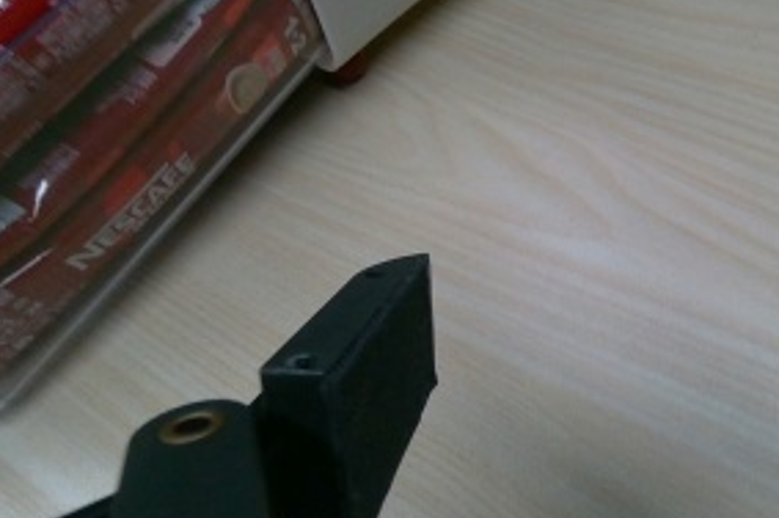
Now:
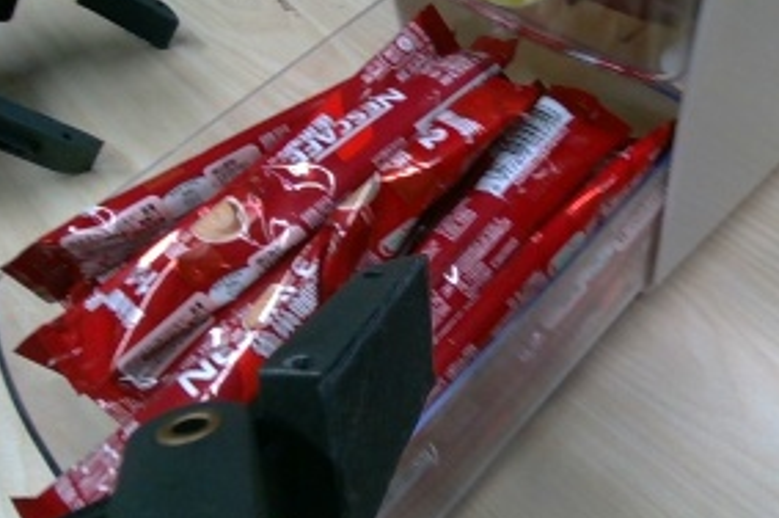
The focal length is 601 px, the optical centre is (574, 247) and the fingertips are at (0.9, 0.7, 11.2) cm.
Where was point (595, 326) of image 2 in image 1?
[260, 100]
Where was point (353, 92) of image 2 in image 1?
out of view
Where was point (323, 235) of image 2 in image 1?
out of view
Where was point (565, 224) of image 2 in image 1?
out of view
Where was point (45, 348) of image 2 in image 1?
out of view
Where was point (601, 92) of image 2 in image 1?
out of view
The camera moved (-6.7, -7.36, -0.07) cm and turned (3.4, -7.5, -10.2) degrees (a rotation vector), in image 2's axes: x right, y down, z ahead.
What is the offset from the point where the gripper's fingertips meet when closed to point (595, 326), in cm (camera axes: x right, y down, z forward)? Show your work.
In image 1: (260, 100)
Lens distortion: small
With the camera's turn undone = (260, 100) rotated by (-3.4, 7.5, 10.2) degrees = (383, 101)
Shift in y = 101 − 326 = -225 px
Pixels from centre = 101 − 247 = -146 px
Depth = (focal length × move down − pixels from centre × move ahead) / shift = (601 × (-7.36) − (-146) × (-0.07)) / (-225) = (-4423.36 − 10.22) / (-225) = -4433.58 / (-225) = 19.7 cm
Right of the camera = (x − centre x) × depth / focal length = (595 − 574) × 19.7 / 601 = 0.7 cm
Down from the camera = (y − centre y) × depth / focal length = (326 − 247) × 19.7 / 601 = 2.6 cm
Offset = (right, down, depth) − fingertips = (0.7, 2.6, 19.7) − (0.9, 0.7, 11.2) = (-0.2, 1.9, 8.5) cm
Between the fingers? no
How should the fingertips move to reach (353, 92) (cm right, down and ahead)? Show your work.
In image 1: out of view, so can't triangulate
Depth by eye ≈ 19.0 cm
Right of the camera = (x − centre x) × depth / focal length = (353 − 574) × 19.0 / 601 = -7.0 cm
Down from the camera = (y − centre y) × depth / focal length = (92 − 247) × 19.0 / 601 = -4.9 cm
Offset = (right, down, depth) − fingertips = (-7.0, -4.9, 19.0) − (0.9, 0.7, 11.2) = (-7.9, -5.6, 7.8) cm
Between the fingers? no
